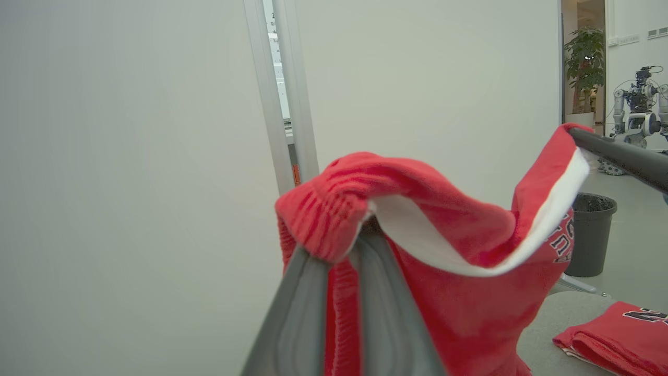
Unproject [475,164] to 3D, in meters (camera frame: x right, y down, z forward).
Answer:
(0.398, -0.044, 0.715)

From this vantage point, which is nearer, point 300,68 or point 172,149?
point 172,149

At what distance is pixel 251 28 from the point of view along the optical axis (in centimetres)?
41.5

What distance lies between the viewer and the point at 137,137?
1.226ft

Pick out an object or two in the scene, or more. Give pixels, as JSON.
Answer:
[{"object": "dark bin", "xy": [589, 234]}, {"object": "red garment", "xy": [469, 303]}, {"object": "plant", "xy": [584, 58]}]

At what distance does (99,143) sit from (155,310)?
284 millimetres

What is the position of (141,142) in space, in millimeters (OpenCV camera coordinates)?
(-291, -57, 377)

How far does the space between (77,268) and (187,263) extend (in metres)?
0.151

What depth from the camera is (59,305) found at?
1.173 feet

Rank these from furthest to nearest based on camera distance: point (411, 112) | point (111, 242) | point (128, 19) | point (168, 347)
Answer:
point (411, 112)
point (168, 347)
point (111, 242)
point (128, 19)

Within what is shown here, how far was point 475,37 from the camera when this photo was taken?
66.8cm

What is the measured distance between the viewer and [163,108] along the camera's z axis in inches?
15.03

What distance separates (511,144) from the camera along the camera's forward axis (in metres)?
0.778

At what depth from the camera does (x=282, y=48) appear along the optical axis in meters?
0.444

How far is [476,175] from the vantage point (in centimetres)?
72.0

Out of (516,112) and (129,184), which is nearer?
(129,184)

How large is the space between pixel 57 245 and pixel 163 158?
193 mm

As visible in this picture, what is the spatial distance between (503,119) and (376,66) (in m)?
0.470
